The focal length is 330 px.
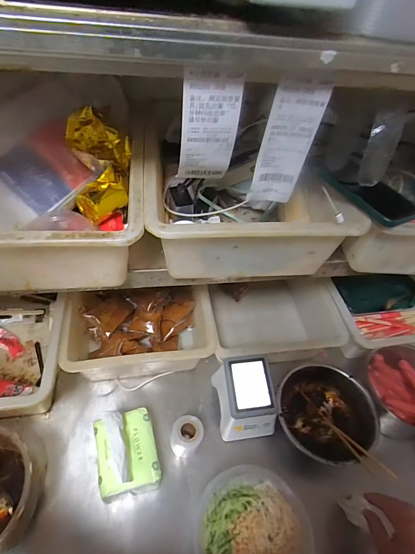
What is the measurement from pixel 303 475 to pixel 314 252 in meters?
0.418

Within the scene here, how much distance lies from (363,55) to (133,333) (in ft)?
1.883

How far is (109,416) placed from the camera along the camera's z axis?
1.732 ft

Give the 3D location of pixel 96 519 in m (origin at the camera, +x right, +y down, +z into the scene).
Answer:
(-0.177, 0.386, 0.526)

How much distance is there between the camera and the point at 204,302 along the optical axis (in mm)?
672

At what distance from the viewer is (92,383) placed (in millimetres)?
647

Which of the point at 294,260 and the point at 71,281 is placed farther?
the point at 294,260

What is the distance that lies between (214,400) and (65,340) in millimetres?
309

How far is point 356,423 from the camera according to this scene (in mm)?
644

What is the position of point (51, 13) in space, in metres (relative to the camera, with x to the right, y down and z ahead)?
(-0.112, -0.189, 0.237)

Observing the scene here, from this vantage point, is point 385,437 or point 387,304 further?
point 387,304

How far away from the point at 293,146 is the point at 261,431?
48.7 centimetres

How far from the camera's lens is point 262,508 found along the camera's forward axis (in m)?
0.489

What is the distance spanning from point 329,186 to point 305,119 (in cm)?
14.2

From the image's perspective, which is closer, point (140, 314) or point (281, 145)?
point (281, 145)

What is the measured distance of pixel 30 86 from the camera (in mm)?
464

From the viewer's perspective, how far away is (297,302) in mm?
826

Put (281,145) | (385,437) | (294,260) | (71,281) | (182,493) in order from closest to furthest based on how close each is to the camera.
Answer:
(281,145) → (71,281) → (294,260) → (182,493) → (385,437)

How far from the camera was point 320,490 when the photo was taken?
22.67 inches

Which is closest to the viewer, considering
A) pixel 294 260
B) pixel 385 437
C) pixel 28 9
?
pixel 28 9

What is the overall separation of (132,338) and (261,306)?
0.324 meters

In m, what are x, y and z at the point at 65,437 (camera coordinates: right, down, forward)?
(-0.248, 0.279, 0.576)

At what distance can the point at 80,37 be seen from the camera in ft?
0.796
